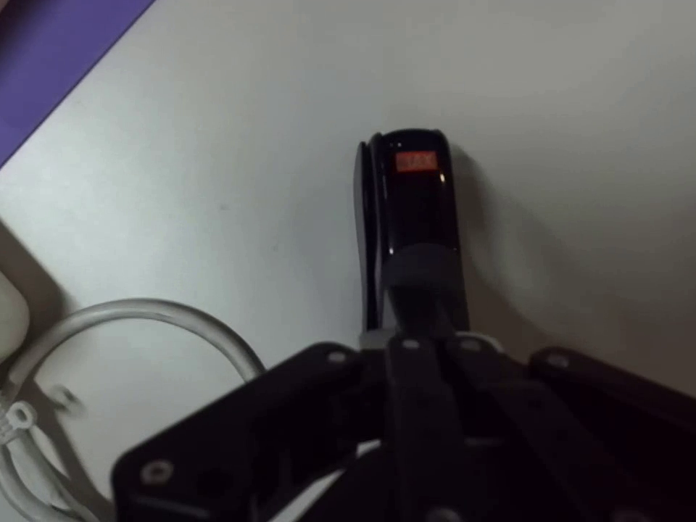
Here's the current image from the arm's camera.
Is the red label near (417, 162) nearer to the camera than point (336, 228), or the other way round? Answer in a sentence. In the comparison between point (336, 228) and the red label near (417, 162), the closer to the camera is the red label near (417, 162).
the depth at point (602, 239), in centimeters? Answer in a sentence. Along the camera's viewing axis, point (602, 239) is 25 cm out.
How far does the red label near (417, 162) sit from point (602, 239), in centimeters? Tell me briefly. Straight-line distance, point (602, 239) to the red label near (417, 162): 11 cm.
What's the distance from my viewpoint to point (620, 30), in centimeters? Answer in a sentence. Along the camera's viewing axis, point (620, 30) is 25 cm out.
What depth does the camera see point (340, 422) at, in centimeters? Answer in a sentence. The distance between the lens and point (340, 422) is 12 cm.
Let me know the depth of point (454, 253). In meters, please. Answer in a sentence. The depth of point (454, 253) is 0.19 m.
